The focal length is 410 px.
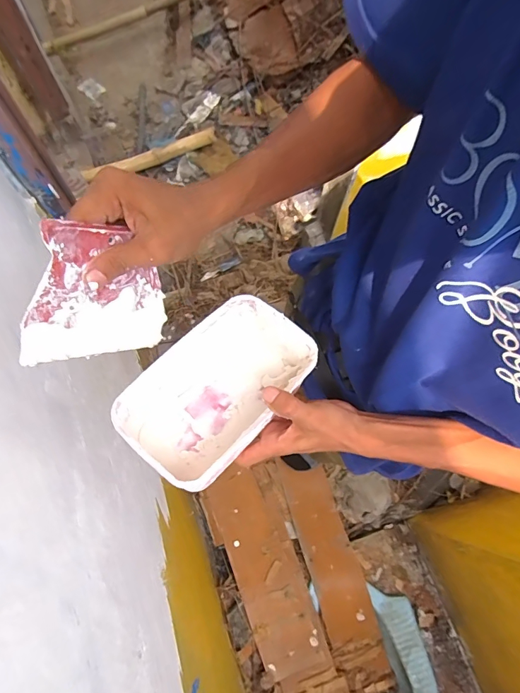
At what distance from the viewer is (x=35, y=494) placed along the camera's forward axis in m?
0.420

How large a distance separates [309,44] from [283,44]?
16.4cm

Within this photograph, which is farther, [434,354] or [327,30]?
[327,30]

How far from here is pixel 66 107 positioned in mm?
1616

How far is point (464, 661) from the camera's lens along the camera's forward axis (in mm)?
1133

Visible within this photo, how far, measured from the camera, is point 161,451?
0.407 m

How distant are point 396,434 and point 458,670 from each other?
119.9 cm

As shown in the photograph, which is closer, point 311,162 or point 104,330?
point 104,330

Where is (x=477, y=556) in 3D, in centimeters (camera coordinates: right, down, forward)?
(45.6, 44.2, 85.3)

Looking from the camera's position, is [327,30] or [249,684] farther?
[327,30]

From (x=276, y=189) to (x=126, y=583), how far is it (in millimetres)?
548

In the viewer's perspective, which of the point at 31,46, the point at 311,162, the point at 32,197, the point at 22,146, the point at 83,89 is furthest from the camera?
the point at 83,89

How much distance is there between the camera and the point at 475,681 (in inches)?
43.86

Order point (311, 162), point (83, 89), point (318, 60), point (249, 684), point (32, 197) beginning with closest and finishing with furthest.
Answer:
point (311, 162), point (32, 197), point (249, 684), point (318, 60), point (83, 89)

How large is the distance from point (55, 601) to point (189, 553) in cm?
95.2

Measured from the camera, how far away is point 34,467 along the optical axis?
0.438 meters

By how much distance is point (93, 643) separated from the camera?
41.4 cm

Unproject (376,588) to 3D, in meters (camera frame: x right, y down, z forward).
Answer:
(0.341, 0.716, 1.183)

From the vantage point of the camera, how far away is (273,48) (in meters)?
1.871

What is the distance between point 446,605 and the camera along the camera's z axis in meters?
1.172

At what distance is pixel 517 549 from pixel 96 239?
89.2 cm

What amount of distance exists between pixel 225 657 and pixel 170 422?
40.12 inches

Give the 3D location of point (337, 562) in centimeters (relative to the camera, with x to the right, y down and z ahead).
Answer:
(23.0, 64.7, 120.0)
